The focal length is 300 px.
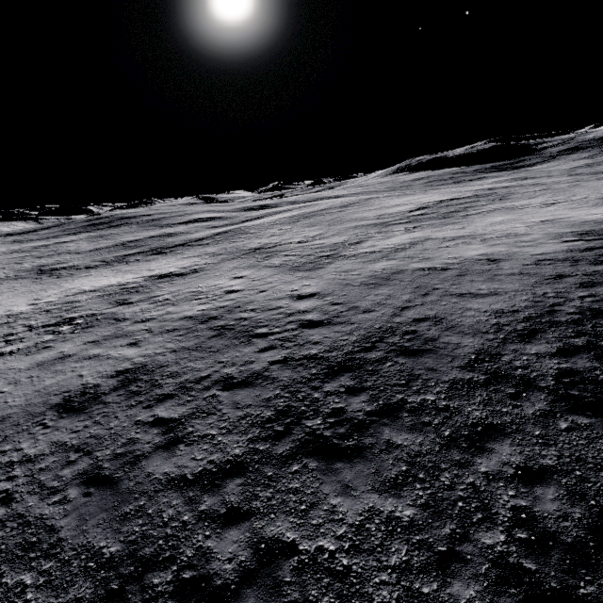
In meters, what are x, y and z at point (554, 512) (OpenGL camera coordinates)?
(4.35, -3.62, -5.19)

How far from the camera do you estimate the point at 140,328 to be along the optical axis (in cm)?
1598

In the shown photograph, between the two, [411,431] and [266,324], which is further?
[266,324]

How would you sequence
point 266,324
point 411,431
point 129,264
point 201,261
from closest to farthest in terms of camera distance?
point 411,431 → point 266,324 → point 201,261 → point 129,264

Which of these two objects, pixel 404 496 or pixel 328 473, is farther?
pixel 328 473

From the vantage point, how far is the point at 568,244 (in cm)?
1415

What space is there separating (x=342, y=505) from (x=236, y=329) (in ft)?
29.3

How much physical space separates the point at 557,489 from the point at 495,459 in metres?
0.99

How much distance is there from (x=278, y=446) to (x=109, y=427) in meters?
5.51

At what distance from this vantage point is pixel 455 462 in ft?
20.5

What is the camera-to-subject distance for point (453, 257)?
15.6 meters

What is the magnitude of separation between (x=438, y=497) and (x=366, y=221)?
93.9ft

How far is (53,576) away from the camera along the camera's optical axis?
5.78 metres

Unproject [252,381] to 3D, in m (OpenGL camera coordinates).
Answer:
(-1.60, -2.62, -9.92)

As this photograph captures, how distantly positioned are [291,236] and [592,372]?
27312 mm

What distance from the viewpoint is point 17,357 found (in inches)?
597

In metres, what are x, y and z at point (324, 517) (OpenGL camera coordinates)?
(0.45, -4.18, -5.83)

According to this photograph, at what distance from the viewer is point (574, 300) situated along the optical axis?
995 centimetres

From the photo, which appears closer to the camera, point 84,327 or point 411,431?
point 411,431

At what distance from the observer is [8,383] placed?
12656mm

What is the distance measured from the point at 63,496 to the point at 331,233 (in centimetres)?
2635

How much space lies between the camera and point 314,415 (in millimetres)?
8078

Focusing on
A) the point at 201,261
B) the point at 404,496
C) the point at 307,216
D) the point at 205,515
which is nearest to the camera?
the point at 404,496
